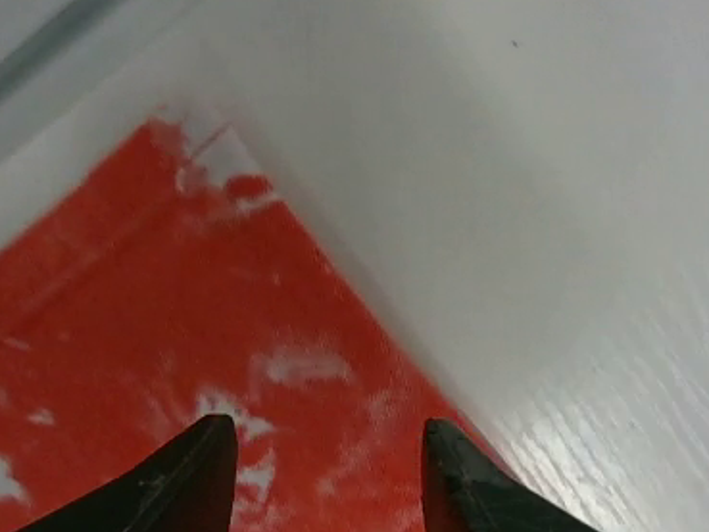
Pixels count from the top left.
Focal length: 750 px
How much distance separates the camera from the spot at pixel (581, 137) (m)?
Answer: 0.187 m
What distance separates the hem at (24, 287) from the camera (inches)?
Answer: 7.7 in
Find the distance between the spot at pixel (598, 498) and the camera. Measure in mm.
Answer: 190 mm
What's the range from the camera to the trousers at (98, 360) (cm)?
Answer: 19.6 cm
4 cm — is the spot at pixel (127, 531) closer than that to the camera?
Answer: nope
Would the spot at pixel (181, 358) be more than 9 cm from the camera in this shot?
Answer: yep
